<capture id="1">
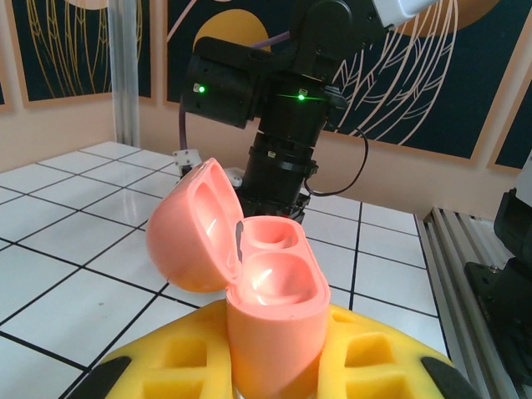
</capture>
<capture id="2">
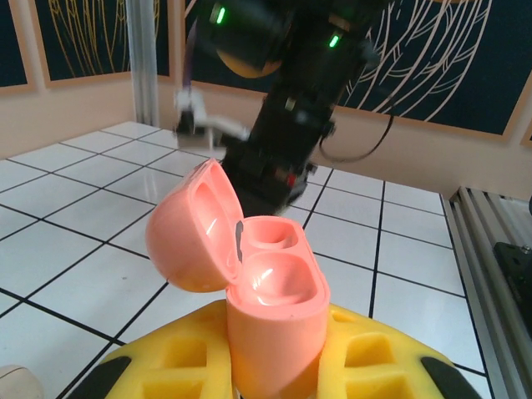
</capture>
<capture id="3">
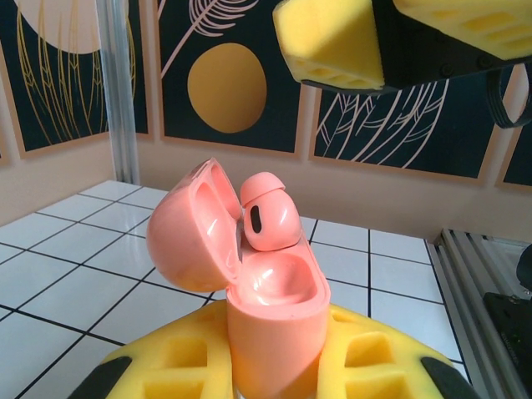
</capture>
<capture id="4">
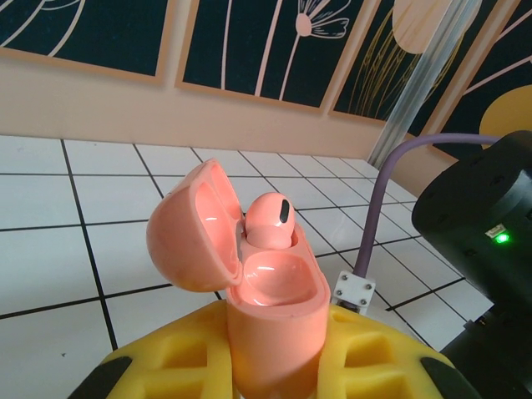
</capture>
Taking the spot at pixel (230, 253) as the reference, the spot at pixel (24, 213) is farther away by 10.0 inches.
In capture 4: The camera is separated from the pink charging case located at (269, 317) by 2.3 inches.
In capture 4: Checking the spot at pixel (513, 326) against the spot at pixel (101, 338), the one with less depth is the spot at pixel (513, 326).
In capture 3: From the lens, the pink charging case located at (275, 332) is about 2.3 inches away.
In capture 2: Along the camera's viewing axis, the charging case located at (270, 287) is 2.9 inches out.
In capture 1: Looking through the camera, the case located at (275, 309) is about 2.4 inches away.
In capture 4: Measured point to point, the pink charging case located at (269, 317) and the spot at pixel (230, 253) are 0.7 inches apart.
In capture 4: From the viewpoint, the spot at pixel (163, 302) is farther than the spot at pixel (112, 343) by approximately 1.9 inches.
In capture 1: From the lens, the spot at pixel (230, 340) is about 2.7 inches away.
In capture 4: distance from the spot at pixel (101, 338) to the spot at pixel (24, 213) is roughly 6.6 inches
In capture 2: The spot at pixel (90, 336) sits 10.6 inches from the camera.
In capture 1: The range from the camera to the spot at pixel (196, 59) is 10.8 inches.
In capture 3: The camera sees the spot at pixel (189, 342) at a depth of 2.7 inches.
